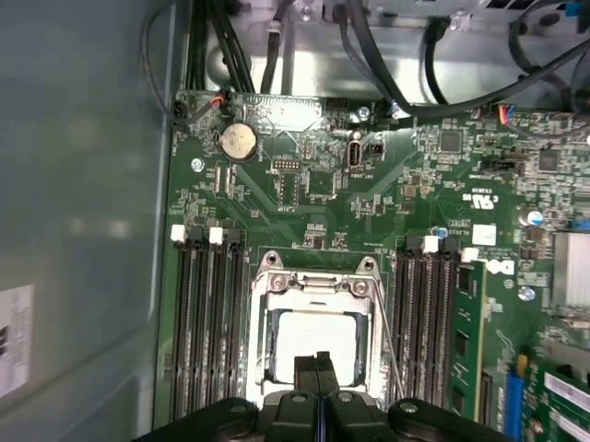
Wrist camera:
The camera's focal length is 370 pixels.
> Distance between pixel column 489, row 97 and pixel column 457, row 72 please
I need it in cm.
Estimated: 3.4 cm.
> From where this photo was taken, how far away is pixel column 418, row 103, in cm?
Depth: 22.1 cm.
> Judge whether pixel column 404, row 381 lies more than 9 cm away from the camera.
yes
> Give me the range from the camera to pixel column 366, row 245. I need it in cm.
21.1 cm, roughly.
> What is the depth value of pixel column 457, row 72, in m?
About 0.226 m.
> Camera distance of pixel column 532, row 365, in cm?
I'd say 19.2 cm.
